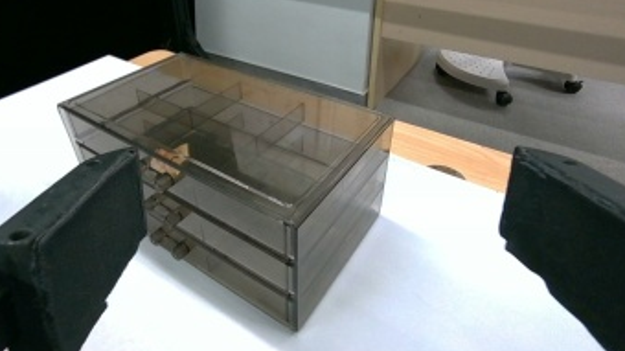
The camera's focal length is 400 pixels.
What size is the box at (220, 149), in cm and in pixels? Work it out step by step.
Physical span ≈ 24.8 cm
Edge pixels: (112, 83), (361, 236)
Span in the image = √((361 - 112)² + (236 - 83)²) = 292 px
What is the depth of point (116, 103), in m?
0.35
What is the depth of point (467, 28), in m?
1.32
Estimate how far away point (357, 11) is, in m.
1.47
